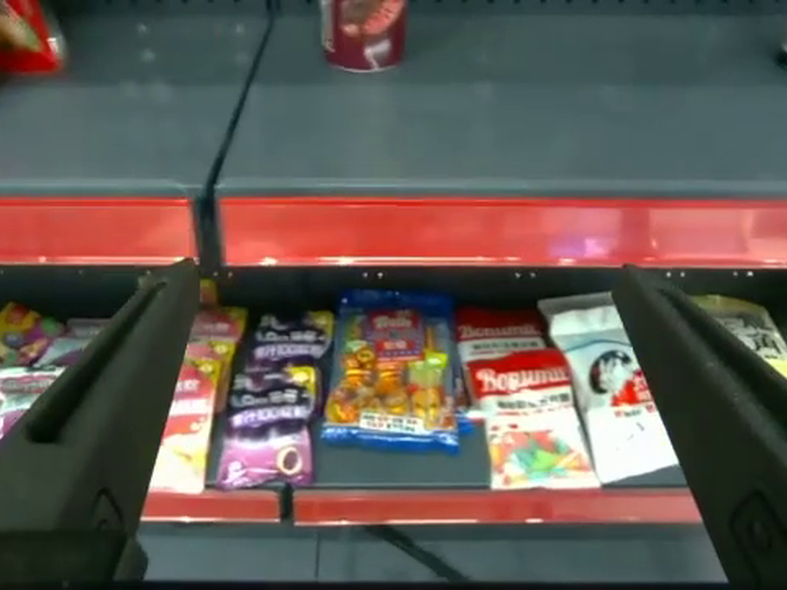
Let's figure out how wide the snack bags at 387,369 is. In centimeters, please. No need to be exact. 15
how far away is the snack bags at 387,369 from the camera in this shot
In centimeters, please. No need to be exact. 69
